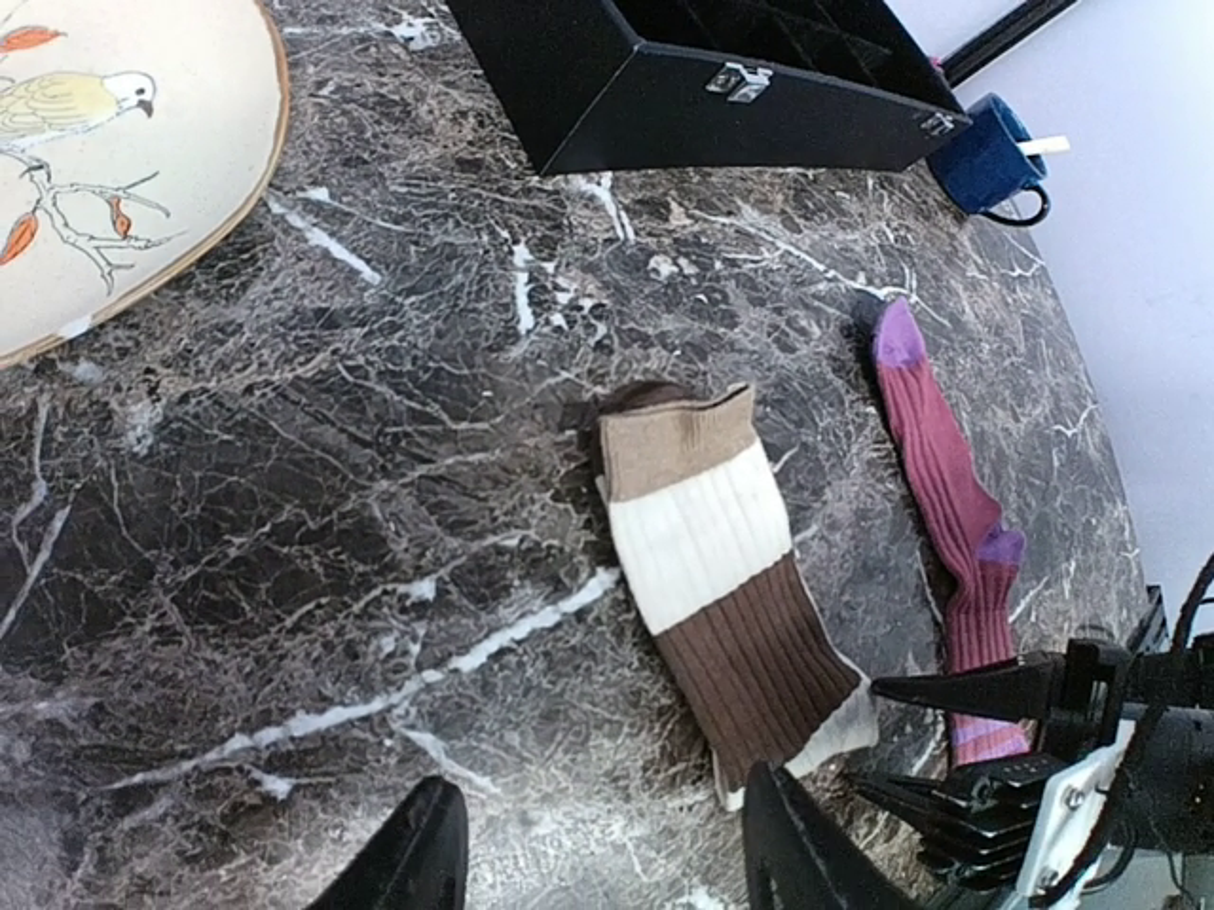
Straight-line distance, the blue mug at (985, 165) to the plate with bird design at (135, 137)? 0.582 meters
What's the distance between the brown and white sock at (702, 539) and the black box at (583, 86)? 0.172 meters
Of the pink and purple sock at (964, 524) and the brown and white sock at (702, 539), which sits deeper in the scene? the pink and purple sock
